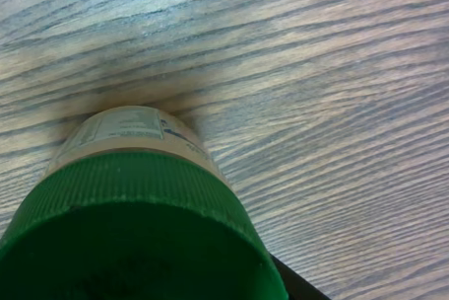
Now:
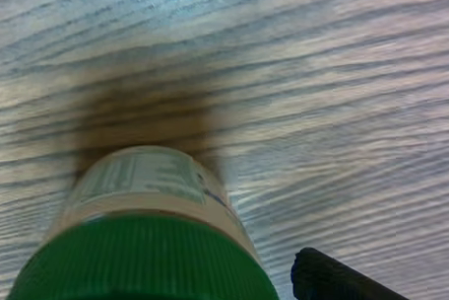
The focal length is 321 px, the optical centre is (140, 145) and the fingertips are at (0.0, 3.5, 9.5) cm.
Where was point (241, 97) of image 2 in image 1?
[215, 59]
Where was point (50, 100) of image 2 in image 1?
[40, 71]
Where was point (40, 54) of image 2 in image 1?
[29, 29]
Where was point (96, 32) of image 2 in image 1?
[79, 6]
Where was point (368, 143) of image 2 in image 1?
[329, 96]
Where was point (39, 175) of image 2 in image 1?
[34, 143]
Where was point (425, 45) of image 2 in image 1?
[371, 5]
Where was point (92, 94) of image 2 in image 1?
[78, 63]
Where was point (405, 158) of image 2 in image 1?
[362, 107]
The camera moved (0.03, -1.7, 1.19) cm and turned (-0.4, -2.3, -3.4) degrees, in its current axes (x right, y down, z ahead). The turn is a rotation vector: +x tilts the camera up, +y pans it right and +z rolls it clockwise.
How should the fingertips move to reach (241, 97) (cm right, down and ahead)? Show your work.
Match in image 1: (215, 59)
Lens distortion: small
Corrected for the turn = (215, 59) rotated by (0.4, 2.3, 3.4) degrees = (234, 61)
Shift in y = 61 - 97 = -36 px
Pixels from centre = 61 - 145 = -84 px
Depth = (focal length · move down - pixels from centre · move ahead) / shift = (321 · (-1.7) - (-84) · 1.19) / (-36) = (-545.7 - (-99.96)) / (-36) = -445.74 / (-36) = 12.4 cm
Right of the camera = (x - centre x) · depth / focal length = (241 - 140) · 12.4 / 321 = 3.9 cm
Down from the camera = (y - centre y) · depth / focal length = (97 - 145) · 12.4 / 321 = -1.9 cm
Offset = (right, down, depth) - fingertips = (3.9, -1.9, 12.4) - (0.0, 3.5, 9.5) = (3.9, -5.4, 2.9) cm
Between the fingers? no
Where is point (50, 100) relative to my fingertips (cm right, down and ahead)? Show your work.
Match in image 1: (40, 71)
Lens distortion: small
Corrected for the turn = (40, 71) rotated by (0.4, 2.3, 3.4) degrees = (58, 64)
Shift in y = 64 - 100 = -36 px
Pixels from centre = 64 - 145 = -81 px
Depth = (focal length · move down - pixels from centre · move ahead) / shift = (321 · (-1.7) - (-81) · 1.19) / (-36) = (-545.7 - (-96.39)) / (-36) = -449.31 / (-36) = 12.5 cm
Right of the camera = (x - centre x) · depth / focal length = (50 - 140) · 12.5 / 321 = -3.5 cm
Down from the camera = (y - centre y) · depth / focal length = (100 - 145) · 12.5 / 321 = -1.8 cm
Offset = (right, down, depth) - fingertips = (-3.5, -1.8, 12.5) - (0.0, 3.5, 9.5) = (-3.5, -5.3, 3.0) cm
Between the fingers? no
